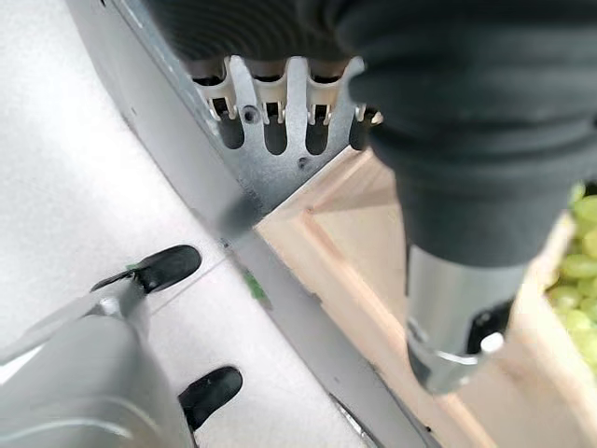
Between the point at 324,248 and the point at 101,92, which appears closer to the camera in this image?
the point at 324,248

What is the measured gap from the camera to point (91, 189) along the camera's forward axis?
536 mm

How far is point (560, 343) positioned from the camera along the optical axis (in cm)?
8.5

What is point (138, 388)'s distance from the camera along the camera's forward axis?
0.172 meters

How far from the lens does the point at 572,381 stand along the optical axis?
0.084 metres

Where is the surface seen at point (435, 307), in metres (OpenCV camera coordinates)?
(0.033, 0.017, 0.073)

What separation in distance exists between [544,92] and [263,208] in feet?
0.611

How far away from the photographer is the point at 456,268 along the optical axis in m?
0.064

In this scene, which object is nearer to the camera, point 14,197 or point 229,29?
point 229,29

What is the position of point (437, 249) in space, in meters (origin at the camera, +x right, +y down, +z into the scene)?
(0.029, 0.002, 0.065)

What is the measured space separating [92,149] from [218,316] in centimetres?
39.5

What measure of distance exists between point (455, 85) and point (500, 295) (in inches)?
1.78

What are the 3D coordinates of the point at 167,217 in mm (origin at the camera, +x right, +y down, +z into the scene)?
(-273, -48, 581)

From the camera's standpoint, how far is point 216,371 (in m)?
0.588

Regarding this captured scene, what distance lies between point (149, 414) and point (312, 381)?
22.10 inches

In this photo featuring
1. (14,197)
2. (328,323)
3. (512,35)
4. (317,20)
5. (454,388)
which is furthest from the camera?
(14,197)

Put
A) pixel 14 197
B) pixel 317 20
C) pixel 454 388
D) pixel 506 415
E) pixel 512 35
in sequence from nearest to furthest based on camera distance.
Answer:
pixel 512 35, pixel 317 20, pixel 454 388, pixel 506 415, pixel 14 197

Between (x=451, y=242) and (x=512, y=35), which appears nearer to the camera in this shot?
(x=512, y=35)

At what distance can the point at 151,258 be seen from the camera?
0.547m

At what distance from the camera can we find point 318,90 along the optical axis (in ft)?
0.441

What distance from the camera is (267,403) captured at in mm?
622

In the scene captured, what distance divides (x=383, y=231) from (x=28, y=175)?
0.652 m

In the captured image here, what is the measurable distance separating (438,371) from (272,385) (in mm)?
620
